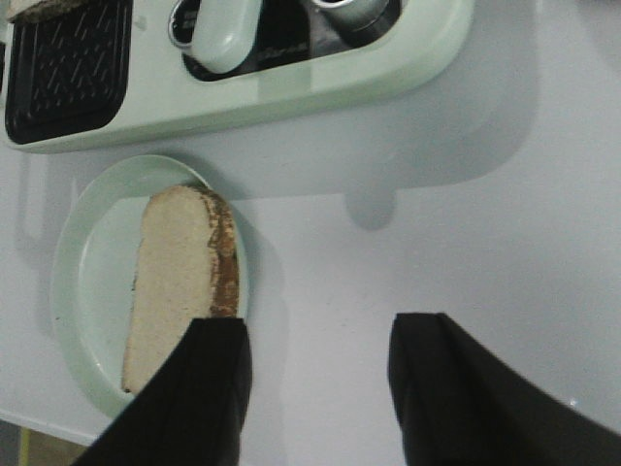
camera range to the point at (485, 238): 24cm.
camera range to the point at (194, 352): 9cm.
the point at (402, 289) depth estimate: 26cm.
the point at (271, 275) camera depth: 30cm.
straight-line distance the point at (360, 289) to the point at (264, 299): 7cm.
